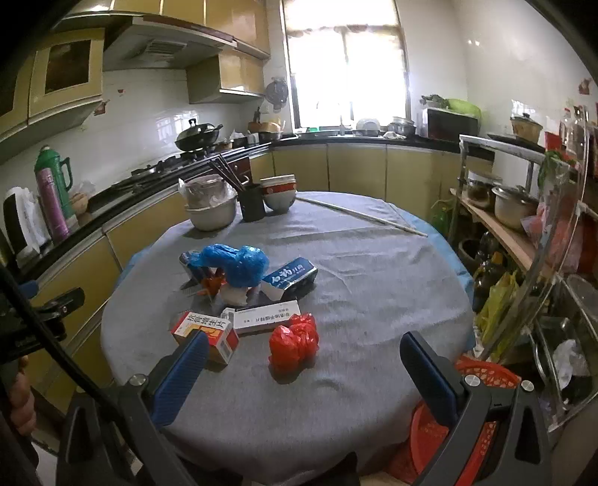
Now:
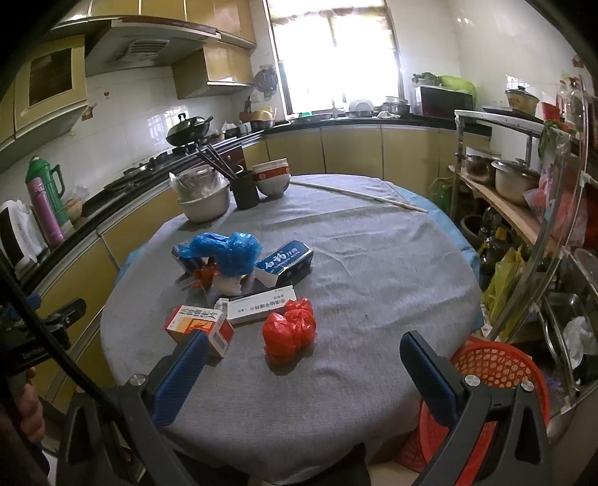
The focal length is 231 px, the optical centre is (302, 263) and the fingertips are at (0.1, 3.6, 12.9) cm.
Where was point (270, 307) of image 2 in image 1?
[275, 320]
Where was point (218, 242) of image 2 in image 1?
[228, 254]
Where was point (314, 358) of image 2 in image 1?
[315, 369]
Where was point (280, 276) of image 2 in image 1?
[285, 291]
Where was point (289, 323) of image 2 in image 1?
[294, 336]
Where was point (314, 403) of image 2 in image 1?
[313, 411]
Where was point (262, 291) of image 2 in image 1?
[267, 304]
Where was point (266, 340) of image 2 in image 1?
[272, 350]
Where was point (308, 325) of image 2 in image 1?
[312, 339]
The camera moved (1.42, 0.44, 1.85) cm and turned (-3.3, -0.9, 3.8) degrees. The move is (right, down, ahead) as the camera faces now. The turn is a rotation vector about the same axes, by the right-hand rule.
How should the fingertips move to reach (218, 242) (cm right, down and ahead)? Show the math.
Same point in image 1: (228, 254)
Lens distortion: too large to triangulate
Depth ≈ 32.0 cm
Right of the camera ≈ -12.4 cm
Down from the camera ≈ -3.1 cm
From the fingertips = (right, down, depth) - fingertips = (-12.4, -3.1, 32.0) - (0.1, 3.6, 12.9) = (-12.5, -6.7, 19.1) cm
If I closed now, would that point be between the fingertips? no
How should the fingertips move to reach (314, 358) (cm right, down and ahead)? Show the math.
Same point in image 1: (315, 369)
Lens distortion: too large to triangulate
Depth ≈ 25.8 cm
Right of the camera ≈ 1.3 cm
Down from the camera ≈ 11.3 cm
From the fingertips = (right, down, depth) - fingertips = (1.3, 11.3, 25.8) - (0.1, 3.6, 12.9) = (1.2, 7.7, 12.9) cm
If I closed now, would that point be between the fingertips? no
